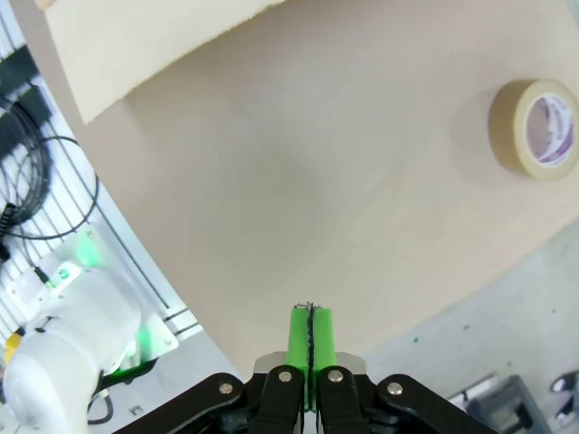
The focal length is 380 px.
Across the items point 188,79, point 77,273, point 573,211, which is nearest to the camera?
point 188,79

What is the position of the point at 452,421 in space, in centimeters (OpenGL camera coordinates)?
(4.1, -5.1, -8.0)

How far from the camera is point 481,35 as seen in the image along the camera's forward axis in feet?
1.149

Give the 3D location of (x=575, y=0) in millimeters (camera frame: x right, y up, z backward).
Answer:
(1222, 942, -1106)

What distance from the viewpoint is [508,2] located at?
340 mm

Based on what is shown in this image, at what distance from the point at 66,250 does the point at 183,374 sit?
960 millimetres

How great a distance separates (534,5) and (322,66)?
0.928ft

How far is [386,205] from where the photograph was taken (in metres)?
0.394

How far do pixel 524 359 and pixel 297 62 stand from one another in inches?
70.51

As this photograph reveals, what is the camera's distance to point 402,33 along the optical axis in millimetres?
347

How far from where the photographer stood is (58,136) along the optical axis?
1.589 feet

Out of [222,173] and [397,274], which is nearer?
[222,173]

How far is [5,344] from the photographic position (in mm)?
512

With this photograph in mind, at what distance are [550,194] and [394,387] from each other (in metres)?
0.438

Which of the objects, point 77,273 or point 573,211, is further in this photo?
point 77,273

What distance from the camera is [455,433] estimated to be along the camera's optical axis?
0.249 ft

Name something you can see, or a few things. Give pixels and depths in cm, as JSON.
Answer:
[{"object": "roll", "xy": [539, 130], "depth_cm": 38.4}]

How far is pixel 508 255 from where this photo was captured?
0.422 metres
